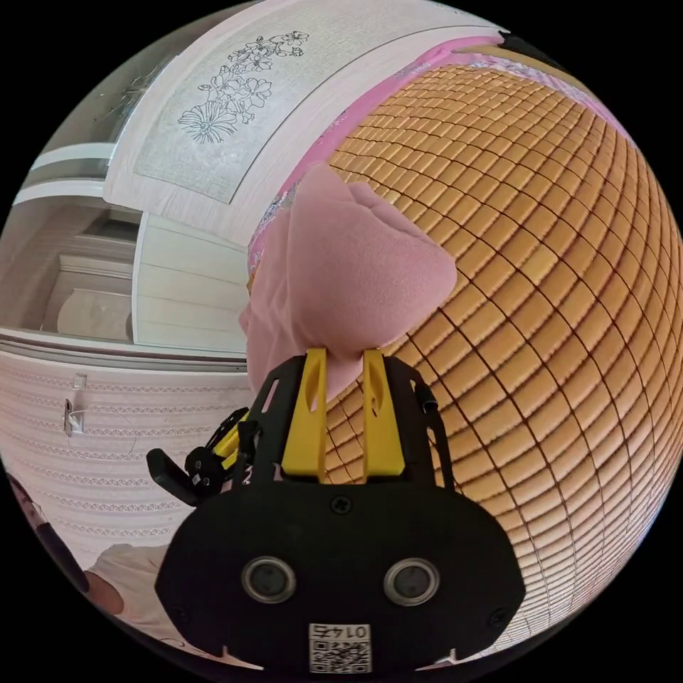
What's the depth to pixel (400, 348)? Roughly is fine. 28 cm
